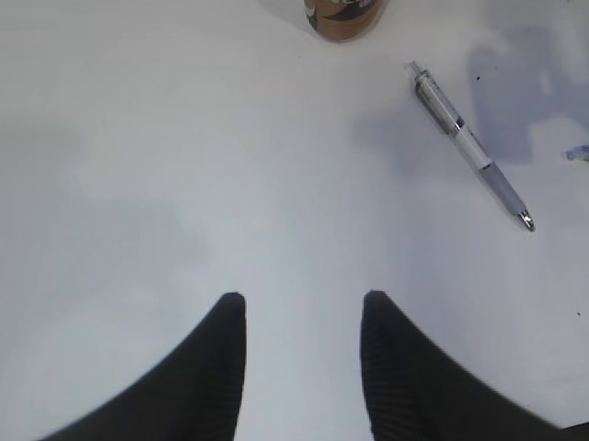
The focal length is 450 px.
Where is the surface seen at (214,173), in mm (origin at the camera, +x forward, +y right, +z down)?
(348, -62, -25)

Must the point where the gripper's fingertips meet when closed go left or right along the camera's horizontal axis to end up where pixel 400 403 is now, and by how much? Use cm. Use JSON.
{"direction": "right", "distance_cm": 1.7}

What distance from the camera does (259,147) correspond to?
1.139 feet

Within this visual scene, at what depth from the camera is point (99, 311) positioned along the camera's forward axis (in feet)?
1.121

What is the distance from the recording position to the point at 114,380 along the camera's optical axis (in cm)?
33.5

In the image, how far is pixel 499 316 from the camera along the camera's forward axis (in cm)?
31.7

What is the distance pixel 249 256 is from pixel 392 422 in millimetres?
252

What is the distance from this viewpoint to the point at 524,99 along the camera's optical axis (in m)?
0.335

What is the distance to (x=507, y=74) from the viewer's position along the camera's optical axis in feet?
1.110

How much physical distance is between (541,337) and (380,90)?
0.685 ft

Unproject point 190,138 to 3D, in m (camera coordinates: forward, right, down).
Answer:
(0.353, -0.082, -0.053)

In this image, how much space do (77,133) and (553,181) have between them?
14.18 inches

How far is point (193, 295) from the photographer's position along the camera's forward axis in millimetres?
337

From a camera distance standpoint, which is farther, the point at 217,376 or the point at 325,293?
the point at 325,293

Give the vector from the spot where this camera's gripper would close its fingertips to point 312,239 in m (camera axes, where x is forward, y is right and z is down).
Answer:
(0.214, 0.010, -0.007)

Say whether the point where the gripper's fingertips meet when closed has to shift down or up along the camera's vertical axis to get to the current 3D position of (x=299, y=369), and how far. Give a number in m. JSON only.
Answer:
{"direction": "down", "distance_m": 0.086}

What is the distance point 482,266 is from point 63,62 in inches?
14.24

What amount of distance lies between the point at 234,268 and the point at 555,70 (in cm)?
27.8

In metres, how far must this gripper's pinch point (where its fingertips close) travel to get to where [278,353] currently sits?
0.220

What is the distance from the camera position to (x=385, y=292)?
325mm

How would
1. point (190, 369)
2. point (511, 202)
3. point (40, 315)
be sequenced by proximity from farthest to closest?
1. point (40, 315)
2. point (511, 202)
3. point (190, 369)

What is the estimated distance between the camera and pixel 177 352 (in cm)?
8.8

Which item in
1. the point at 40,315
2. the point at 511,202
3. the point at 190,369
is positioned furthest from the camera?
the point at 40,315

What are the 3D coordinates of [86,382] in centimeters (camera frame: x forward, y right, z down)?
(33.6, -15.4, 13.1)

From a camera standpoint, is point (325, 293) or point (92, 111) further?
point (92, 111)

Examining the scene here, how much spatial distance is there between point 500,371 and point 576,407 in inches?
2.12

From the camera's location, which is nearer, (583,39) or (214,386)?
(214,386)
